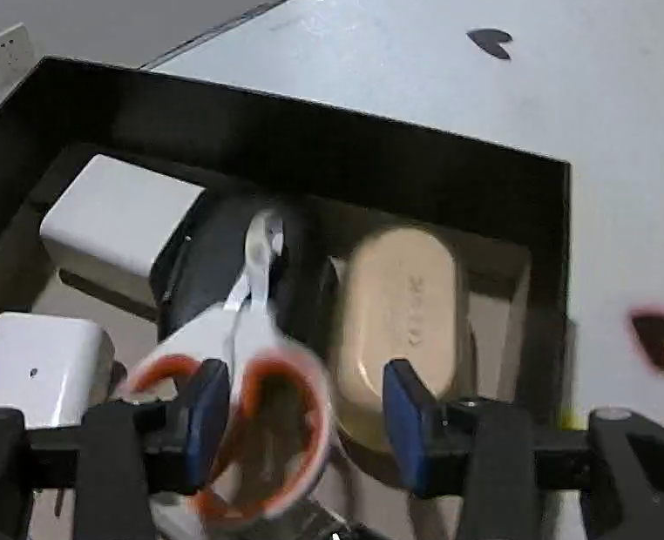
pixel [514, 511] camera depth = 0.066 m.
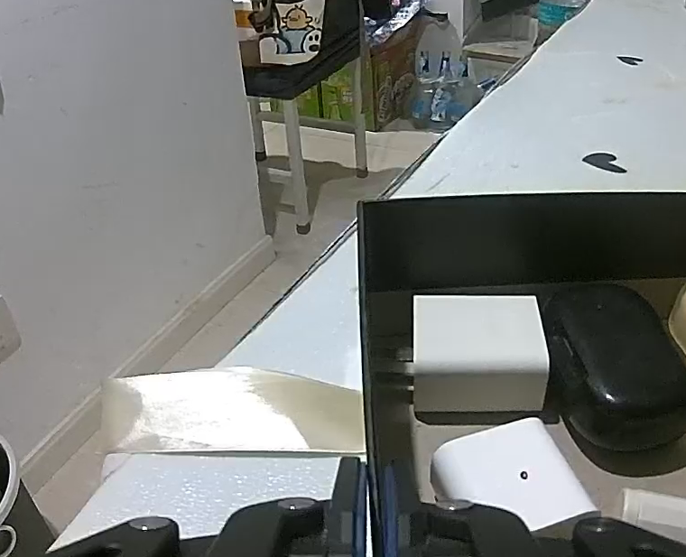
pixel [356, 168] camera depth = 2.010 m.
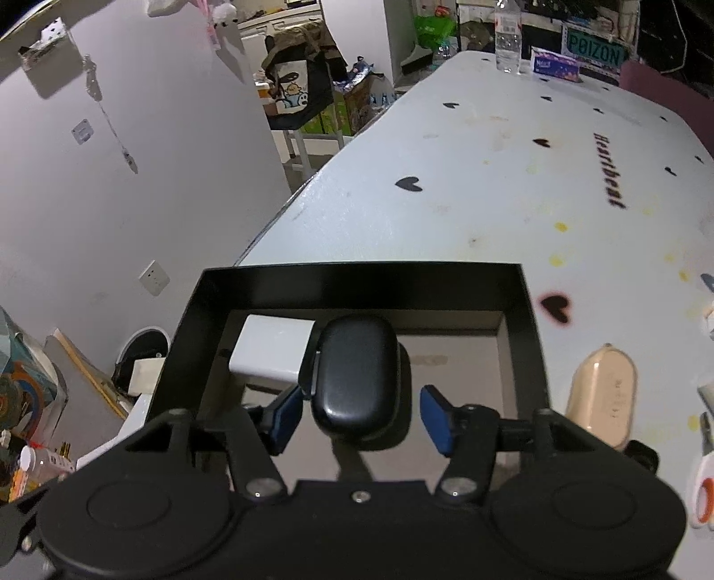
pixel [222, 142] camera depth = 0.983 m.
